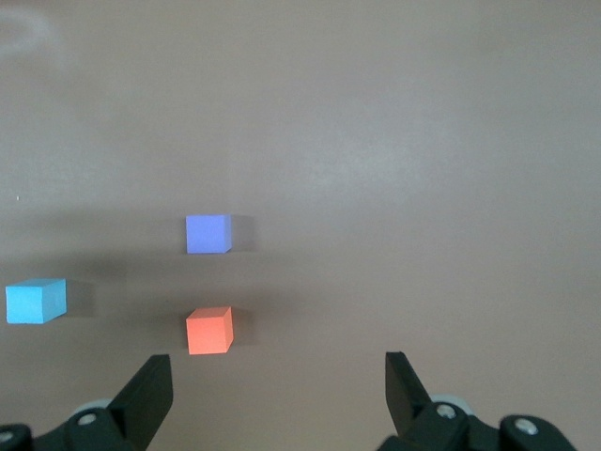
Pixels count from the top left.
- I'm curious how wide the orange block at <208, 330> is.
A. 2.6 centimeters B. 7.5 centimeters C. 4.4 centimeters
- B
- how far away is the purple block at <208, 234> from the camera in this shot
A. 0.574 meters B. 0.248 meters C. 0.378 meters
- A
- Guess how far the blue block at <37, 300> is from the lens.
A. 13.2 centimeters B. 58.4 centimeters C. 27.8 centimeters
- B
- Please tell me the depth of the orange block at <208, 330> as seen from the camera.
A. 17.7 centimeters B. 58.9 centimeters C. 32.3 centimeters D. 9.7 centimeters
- B
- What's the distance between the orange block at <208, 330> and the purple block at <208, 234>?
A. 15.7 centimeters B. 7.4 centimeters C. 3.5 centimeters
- A
